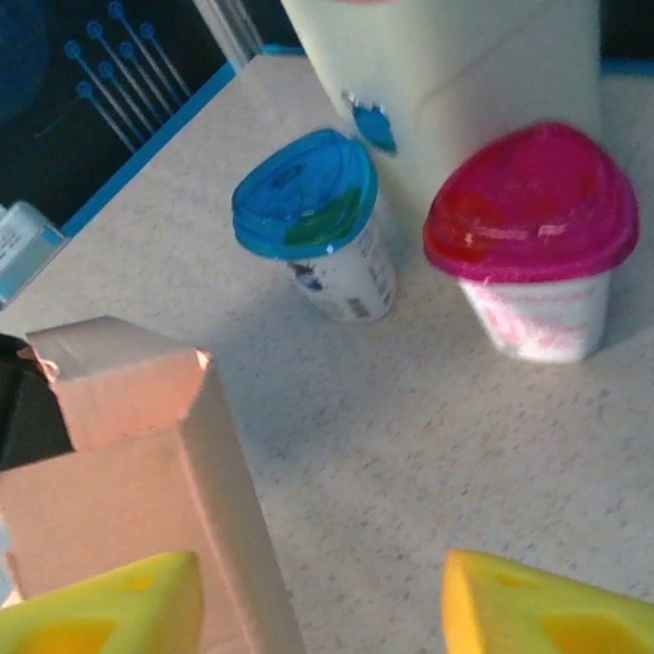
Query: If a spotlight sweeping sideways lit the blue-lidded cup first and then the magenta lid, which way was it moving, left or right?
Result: Right
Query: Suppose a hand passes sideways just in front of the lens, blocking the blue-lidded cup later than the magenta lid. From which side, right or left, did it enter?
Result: Right
